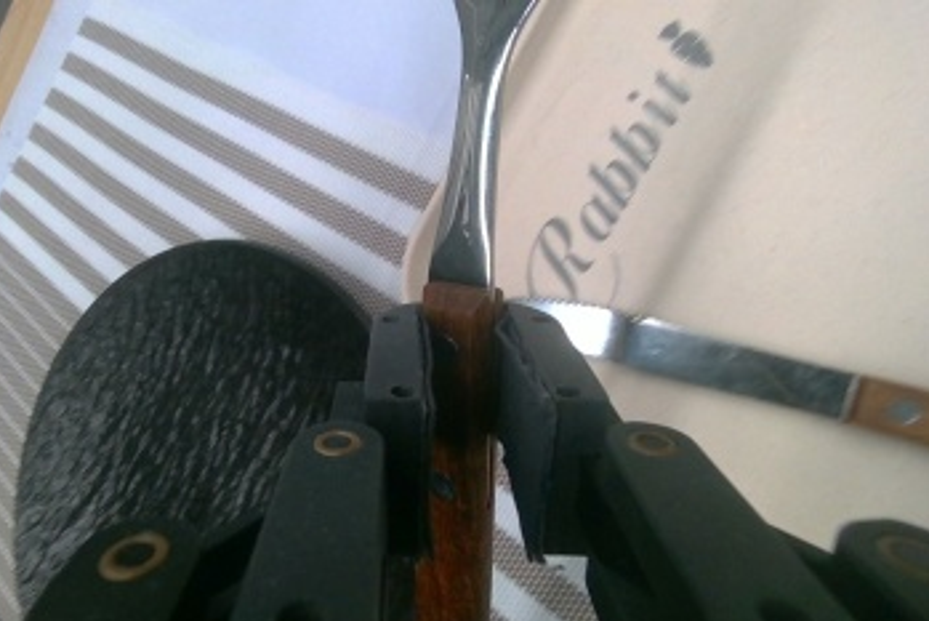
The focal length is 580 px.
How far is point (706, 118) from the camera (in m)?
0.177
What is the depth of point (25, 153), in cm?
34.2
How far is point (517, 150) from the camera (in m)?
0.202
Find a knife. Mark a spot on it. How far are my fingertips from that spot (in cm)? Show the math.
Where the fingertips would meet: pixel (452, 358), depth ≈ 11.4 cm
Knife: pixel (642, 342), depth ≈ 17.5 cm
Ahead = object depth − fingertip depth = 17.5 − 11.4 = 6.1 cm
Right of the fingertips ≈ 6.3 cm
Down from the fingertips ≈ -0.1 cm
Straight-line distance = √(ahead² + right² + down²) = √(6.1² + 6.3² + (-0.1)²) = 8.8 cm
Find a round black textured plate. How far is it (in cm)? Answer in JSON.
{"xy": [208, 353], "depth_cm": 23.9}
